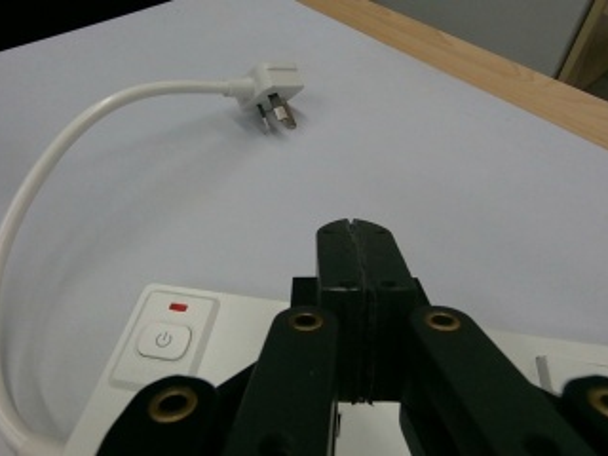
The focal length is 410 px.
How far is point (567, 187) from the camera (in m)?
0.234
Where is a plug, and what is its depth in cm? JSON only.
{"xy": [268, 86], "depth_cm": 24.4}
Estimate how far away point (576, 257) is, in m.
0.202
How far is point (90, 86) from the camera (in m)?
0.306
